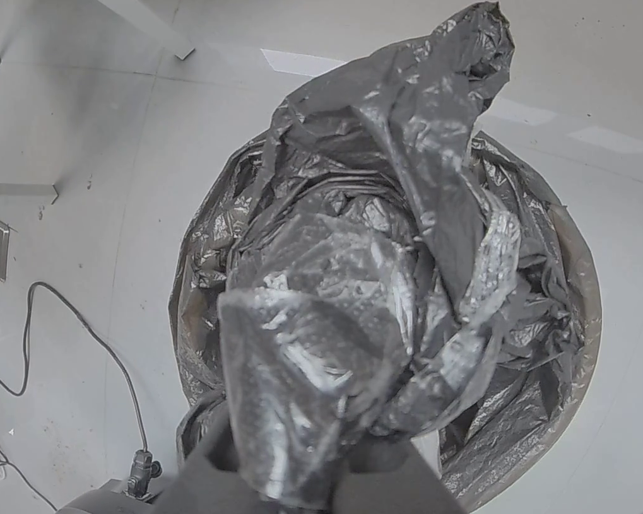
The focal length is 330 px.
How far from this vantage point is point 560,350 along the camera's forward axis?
0.389ft

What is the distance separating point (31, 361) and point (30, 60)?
59.1 cm

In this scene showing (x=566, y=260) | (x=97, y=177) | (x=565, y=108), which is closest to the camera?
(x=566, y=260)

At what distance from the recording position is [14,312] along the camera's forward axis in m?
0.50

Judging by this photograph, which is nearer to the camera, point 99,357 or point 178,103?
point 178,103

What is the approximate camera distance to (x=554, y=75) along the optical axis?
1.109 ft

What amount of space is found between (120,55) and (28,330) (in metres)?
0.54

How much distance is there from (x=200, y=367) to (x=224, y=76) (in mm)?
378

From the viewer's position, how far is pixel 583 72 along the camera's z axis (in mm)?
331

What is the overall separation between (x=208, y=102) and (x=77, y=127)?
24.6 cm

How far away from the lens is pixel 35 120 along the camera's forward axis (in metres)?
0.42

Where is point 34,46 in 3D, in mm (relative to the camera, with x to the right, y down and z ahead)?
(-553, -367, 394)

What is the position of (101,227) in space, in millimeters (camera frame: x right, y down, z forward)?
(-335, -30, 438)

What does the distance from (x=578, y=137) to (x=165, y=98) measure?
577 mm

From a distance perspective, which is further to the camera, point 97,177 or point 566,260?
point 97,177

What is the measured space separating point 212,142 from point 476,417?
403 mm

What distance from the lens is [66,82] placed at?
40.2 centimetres

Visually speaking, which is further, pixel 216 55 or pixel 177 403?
pixel 177 403

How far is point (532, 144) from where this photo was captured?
361 millimetres

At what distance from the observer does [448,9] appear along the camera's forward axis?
33.5 centimetres

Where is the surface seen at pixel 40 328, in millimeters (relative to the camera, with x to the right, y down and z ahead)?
(-513, 164, 492)

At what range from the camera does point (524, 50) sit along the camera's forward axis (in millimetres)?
336

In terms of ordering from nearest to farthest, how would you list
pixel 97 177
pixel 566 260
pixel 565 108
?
pixel 566 260, pixel 565 108, pixel 97 177
